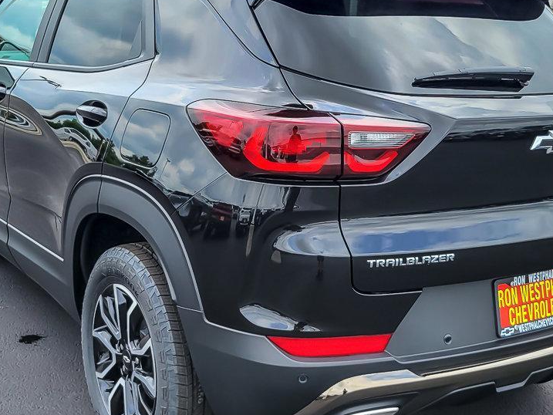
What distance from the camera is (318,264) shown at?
2.13 metres

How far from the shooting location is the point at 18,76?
3.44m

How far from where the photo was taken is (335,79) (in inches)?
89.8

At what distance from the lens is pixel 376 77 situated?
2.31m

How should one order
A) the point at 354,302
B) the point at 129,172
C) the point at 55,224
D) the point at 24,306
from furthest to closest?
the point at 24,306 → the point at 55,224 → the point at 129,172 → the point at 354,302

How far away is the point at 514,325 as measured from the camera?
240 cm

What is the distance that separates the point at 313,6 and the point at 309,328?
0.98 meters

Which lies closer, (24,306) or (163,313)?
(163,313)

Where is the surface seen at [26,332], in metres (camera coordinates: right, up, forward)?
(-1.23, -0.61, 3.84)

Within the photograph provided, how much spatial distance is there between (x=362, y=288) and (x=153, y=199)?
2.37 feet

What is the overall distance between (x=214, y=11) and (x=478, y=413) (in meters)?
1.92

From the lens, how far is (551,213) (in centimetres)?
243

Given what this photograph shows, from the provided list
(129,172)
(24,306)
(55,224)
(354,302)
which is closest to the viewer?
(354,302)

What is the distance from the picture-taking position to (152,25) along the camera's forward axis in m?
2.77

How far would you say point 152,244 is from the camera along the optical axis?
8.07 ft

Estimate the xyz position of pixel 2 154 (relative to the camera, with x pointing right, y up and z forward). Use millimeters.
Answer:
(-1240, 239, 3554)

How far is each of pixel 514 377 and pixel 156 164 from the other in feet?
4.23

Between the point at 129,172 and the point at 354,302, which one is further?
the point at 129,172

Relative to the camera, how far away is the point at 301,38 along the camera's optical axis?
2.34 metres

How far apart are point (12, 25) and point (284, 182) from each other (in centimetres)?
223

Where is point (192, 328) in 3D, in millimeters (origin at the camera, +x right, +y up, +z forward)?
(-251, -362, 2335)

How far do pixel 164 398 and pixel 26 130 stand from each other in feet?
4.64

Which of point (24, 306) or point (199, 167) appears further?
point (24, 306)
